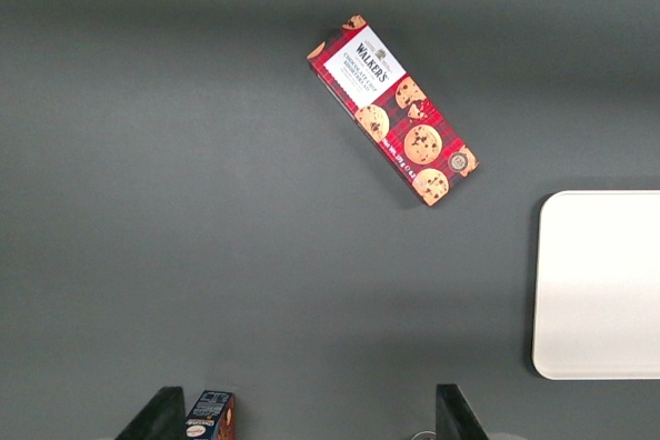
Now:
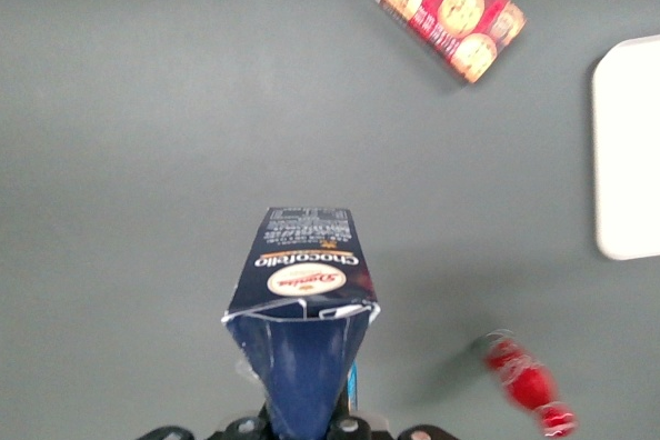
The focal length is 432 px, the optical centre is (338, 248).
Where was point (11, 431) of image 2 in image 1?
out of view
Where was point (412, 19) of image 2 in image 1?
[381, 142]
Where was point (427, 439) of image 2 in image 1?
on the gripper
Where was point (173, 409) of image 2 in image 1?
out of view
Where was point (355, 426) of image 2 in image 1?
on the gripper
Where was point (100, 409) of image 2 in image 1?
out of view
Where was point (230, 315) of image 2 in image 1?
moved
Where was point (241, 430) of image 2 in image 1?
on the gripper
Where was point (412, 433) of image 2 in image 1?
on the gripper
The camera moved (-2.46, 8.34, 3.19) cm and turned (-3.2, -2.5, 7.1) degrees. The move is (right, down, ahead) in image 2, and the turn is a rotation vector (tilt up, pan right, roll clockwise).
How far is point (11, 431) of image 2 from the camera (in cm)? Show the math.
In image 1: out of view, so can't triangulate
Estimated depth ≈ 56.5 cm
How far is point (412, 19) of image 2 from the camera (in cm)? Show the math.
In image 1: (381, 142)
Lens distortion: small
Corrected for the turn = (381, 142) rotated by (3.2, 2.5, -7.1) degrees = (386, 110)
Disparity in y = 110 - 19 = 91 px
Pixels from centre = 110 - 248 = -138 px
Depth = (focal length * move down - pixels from centre * move ahead) / disparity = (432 * 8.34 - (-138) * 3.19) / 91 = (3602.88 - (-440.22)) / 91 = 4043.1 / 91 = 44.4 cm
